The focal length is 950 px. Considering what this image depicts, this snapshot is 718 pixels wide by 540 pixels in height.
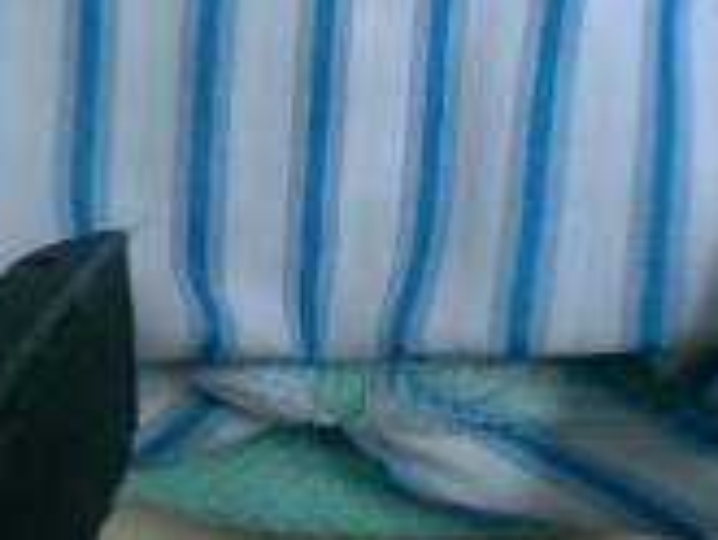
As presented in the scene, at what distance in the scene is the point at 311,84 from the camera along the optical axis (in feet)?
0.307

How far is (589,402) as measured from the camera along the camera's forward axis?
118 mm

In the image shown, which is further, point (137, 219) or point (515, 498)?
point (515, 498)

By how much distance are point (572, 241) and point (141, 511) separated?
0.065 meters

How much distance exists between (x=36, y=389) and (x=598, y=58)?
6.0 cm

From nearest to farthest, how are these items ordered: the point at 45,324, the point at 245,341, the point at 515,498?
the point at 45,324, the point at 245,341, the point at 515,498

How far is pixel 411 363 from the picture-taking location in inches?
4.66

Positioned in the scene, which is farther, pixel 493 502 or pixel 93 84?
pixel 493 502

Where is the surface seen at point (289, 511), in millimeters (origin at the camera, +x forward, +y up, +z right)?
(122, -31, -9)

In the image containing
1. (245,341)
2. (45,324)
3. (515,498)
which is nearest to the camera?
(45,324)

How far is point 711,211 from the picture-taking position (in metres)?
0.094

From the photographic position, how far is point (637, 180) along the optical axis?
0.093 m

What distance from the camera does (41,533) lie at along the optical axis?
7.2 centimetres

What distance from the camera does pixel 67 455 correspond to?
0.254 feet

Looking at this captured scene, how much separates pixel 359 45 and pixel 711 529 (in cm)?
6.4

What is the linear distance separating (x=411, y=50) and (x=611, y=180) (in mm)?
24

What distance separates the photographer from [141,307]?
0.316ft

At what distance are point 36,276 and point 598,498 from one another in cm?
7.4

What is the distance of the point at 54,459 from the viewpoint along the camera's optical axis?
7.5 centimetres

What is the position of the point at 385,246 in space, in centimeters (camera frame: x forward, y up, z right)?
(9.5, 0.3, 0.3)

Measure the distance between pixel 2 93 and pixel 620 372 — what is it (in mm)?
72

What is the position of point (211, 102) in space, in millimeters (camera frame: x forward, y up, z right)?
(94, 17, -15)
